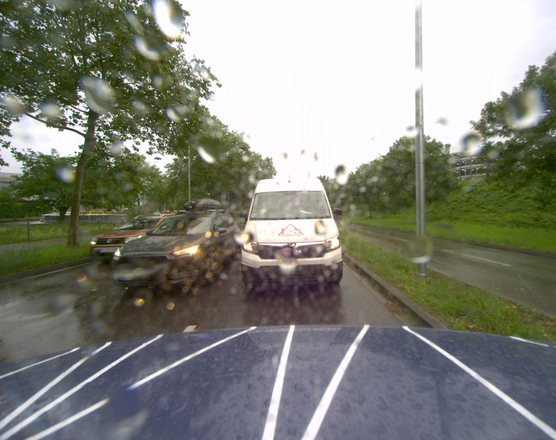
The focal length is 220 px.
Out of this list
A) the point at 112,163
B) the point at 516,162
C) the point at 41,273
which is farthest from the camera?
the point at 112,163

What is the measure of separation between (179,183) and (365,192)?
28356mm

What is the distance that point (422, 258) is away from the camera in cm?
403

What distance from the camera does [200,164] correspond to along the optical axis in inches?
921

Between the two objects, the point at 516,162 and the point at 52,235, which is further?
the point at 52,235

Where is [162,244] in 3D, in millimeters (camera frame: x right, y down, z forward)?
(-2569, 544, 5138)

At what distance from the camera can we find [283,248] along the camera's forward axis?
152 inches

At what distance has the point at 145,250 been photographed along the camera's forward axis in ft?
15.5

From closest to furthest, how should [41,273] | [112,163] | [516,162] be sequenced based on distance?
[41,273]
[516,162]
[112,163]

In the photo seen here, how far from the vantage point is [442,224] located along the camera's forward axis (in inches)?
752

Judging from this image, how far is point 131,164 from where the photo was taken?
13.9 m

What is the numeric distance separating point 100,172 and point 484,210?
3059 cm

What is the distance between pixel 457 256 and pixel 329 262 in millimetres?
7828

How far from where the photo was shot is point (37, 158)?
24.6m

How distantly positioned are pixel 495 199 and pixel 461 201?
467cm

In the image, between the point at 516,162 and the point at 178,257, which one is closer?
the point at 178,257

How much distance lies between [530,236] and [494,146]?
210 inches

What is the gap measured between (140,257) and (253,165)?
20.5 metres

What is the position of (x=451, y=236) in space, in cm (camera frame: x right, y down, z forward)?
(1112, 104, 1339)

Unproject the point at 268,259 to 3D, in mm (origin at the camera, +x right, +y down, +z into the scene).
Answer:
(-147, 687, 3864)

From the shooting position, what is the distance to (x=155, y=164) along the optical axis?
48.2 m

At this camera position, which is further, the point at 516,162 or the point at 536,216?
the point at 536,216

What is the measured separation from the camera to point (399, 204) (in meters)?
42.6
